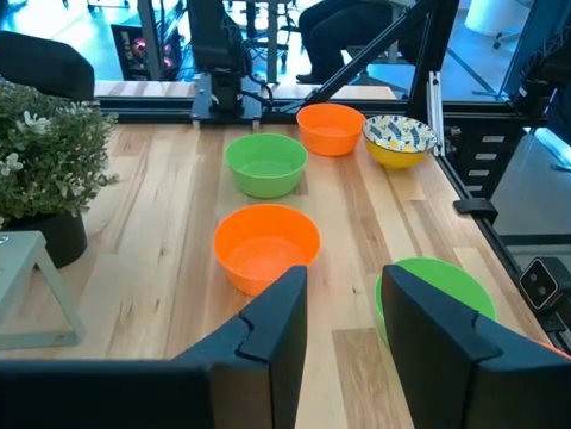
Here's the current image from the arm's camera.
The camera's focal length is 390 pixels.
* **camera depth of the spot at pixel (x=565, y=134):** 237.2 cm
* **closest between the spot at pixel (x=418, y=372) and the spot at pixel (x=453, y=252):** the spot at pixel (x=418, y=372)
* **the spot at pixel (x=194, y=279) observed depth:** 44.4 cm
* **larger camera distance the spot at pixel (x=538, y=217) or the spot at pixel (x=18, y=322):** the spot at pixel (x=538, y=217)
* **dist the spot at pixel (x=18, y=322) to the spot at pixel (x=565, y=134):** 294.2 cm
